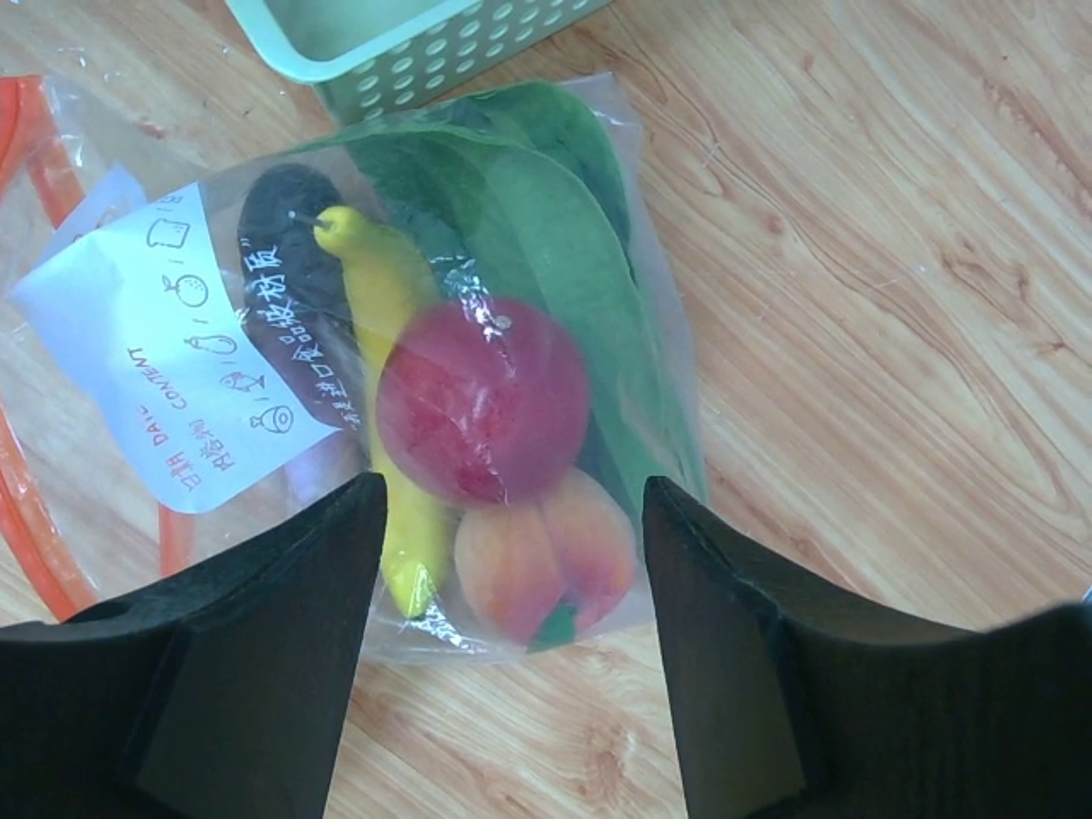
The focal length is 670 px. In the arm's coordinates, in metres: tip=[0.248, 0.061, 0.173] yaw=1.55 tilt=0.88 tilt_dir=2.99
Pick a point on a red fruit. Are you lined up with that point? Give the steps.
Red fruit: at (483, 393)
Where the gripper would land, going straight down: (489, 467)
Offset right in the image ~ -0.002 m
Offset up in the image ~ 0.024 m
Image right, in the arm's axes = (cos(yaw), sin(yaw)) = (cos(1.55), sin(1.55)) = (0.021, 1.000)
Image up, in the arm's axes = (-sin(yaw), cos(yaw)) = (-1.000, 0.021)
Move = offset right * image right + offset up * image up = -0.002 * (0.021, 1.000) + 0.024 * (-1.000, 0.021) = (-0.024, -0.001) m
Target = tip + move = (0.248, 0.061) + (-0.024, -0.001) = (0.224, 0.060) m
Distance to move = sqrt((-0.024)**2 + (-0.001)**2) = 0.024 m
Lined up (within 0.02 m)? 0.024 >= 0.02, so no
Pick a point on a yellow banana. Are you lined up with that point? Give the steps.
Yellow banana: at (388, 277)
Where the gripper would land, going straight down: (489, 467)
Offset right in the image ~ -0.034 m
Offset up in the image ~ 0.064 m
Image right, in the arm's axes = (cos(yaw), sin(yaw)) = (cos(1.55), sin(1.55)) = (0.021, 1.000)
Image up, in the arm's axes = (-sin(yaw), cos(yaw)) = (-1.000, 0.021)
Move = offset right * image right + offset up * image up = -0.034 * (0.021, 1.000) + 0.064 * (-1.000, 0.021) = (-0.065, -0.033) m
Target = tip + move = (0.248, 0.061) + (-0.065, -0.033) = (0.183, 0.028) m
Distance to move = sqrt((-0.065)**2 + (-0.033)**2) = 0.073 m
Lined up (within 0.02 m)? 0.073 >= 0.02, so no
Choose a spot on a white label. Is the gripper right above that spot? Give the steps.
White label: at (130, 307)
Where the gripper would land, going straight down: (489, 467)
Offset right in the image ~ -0.100 m
Offset up in the image ~ 0.046 m
Image right, in the arm's axes = (cos(yaw), sin(yaw)) = (cos(1.55), sin(1.55)) = (0.021, 1.000)
Image up, in the arm's axes = (-sin(yaw), cos(yaw)) = (-1.000, 0.021)
Move = offset right * image right + offset up * image up = -0.100 * (0.021, 1.000) + 0.046 * (-1.000, 0.021) = (-0.048, -0.099) m
Target = tip + move = (0.248, 0.061) + (-0.048, -0.099) = (0.200, -0.038) m
Distance to move = sqrt((-0.048)**2 + (-0.099)**2) = 0.110 m
Lined up (within 0.02 m)? 0.110 >= 0.02, so no
